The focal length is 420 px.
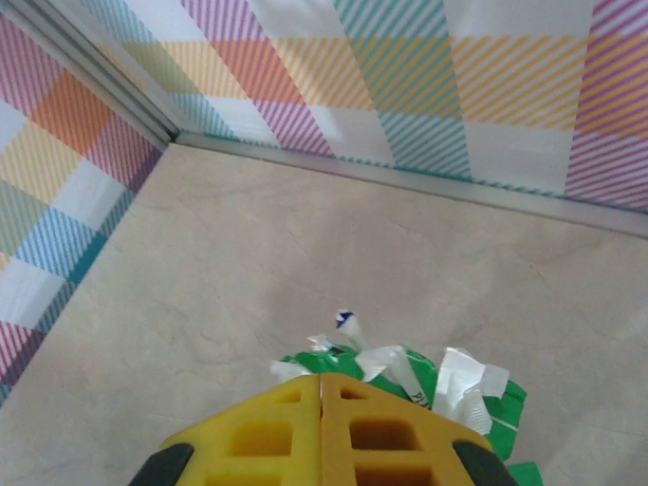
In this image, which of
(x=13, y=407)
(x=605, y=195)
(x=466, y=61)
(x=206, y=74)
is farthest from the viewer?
(x=13, y=407)

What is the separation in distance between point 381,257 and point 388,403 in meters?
0.359

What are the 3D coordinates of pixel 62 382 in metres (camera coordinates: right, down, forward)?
(-0.342, 0.183, 0.531)

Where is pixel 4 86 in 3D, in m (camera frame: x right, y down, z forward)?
(-0.409, -0.201, 0.518)

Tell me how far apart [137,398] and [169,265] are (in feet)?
0.552

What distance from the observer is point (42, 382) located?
0.545 metres

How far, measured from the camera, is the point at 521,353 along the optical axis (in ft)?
1.121

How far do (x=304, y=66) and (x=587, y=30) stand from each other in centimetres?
23.6

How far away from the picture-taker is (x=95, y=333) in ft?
1.794

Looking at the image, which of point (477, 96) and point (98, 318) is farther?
point (98, 318)

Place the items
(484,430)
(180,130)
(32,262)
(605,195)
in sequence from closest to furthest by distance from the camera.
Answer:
1. (484,430)
2. (605,195)
3. (32,262)
4. (180,130)

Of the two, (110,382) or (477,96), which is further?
(110,382)

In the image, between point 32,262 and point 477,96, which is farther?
point 32,262

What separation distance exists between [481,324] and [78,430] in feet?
1.553

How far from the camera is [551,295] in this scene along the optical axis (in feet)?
1.154

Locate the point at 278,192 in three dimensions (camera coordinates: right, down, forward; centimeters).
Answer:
(-5.8, -6.4, 52.7)

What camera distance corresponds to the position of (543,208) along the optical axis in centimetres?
39.9

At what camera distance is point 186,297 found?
20.13 inches

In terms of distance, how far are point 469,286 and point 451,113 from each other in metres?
0.157

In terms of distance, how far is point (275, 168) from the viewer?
0.550m

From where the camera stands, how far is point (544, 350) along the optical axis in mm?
336

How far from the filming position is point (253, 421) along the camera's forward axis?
7.0 cm

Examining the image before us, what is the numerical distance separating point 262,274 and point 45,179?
0.370 metres
